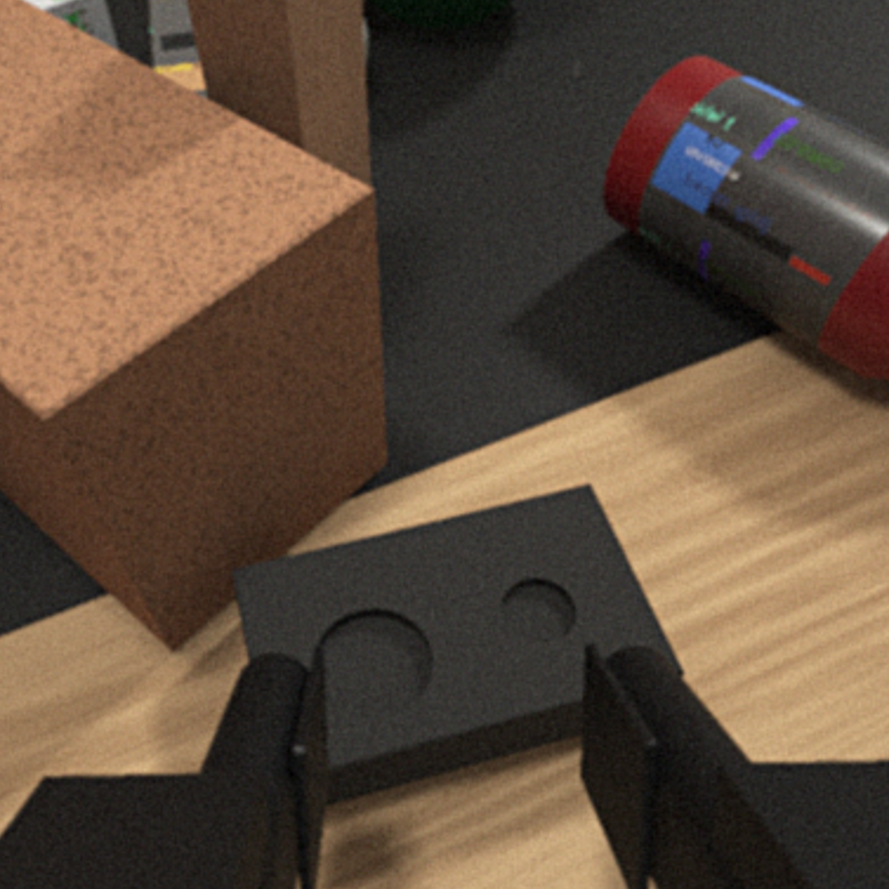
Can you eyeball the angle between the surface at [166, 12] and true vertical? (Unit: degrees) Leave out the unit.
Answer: 90
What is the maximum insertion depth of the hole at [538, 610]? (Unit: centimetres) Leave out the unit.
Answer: 0.3
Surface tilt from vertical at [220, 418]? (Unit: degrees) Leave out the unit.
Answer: 0
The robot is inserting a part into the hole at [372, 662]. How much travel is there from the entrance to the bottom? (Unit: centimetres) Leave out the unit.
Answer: 0.4
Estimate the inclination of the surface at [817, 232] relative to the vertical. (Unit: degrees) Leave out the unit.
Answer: 35
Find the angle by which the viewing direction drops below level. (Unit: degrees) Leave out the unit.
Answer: 51
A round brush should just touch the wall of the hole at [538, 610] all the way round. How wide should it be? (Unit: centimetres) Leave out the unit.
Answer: 1.6
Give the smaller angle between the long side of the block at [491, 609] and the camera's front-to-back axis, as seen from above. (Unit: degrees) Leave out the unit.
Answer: 71
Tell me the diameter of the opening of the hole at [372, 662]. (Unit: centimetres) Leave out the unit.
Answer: 2.6
